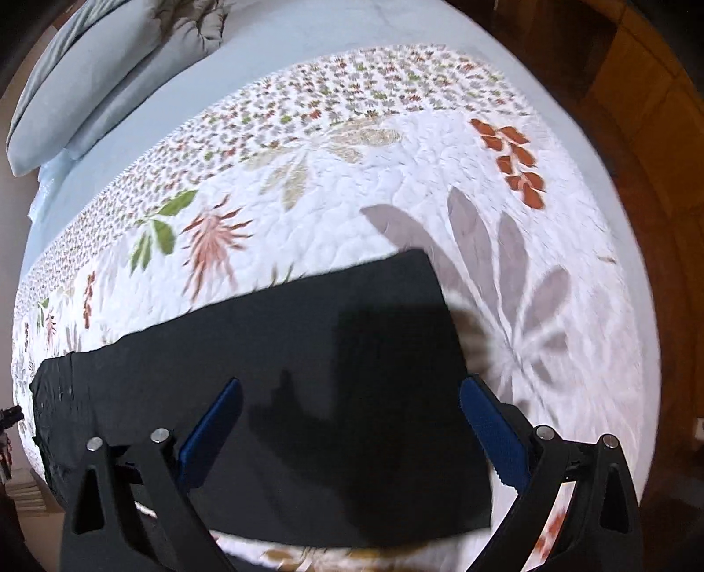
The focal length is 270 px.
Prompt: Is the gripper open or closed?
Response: The gripper is open.

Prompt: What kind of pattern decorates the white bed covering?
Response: Flowers and leaves

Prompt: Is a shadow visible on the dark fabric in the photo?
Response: Yes, a shadow is visible.

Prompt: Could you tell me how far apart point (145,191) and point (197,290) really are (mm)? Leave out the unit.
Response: 219

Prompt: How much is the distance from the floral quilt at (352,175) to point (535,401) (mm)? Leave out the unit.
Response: 212

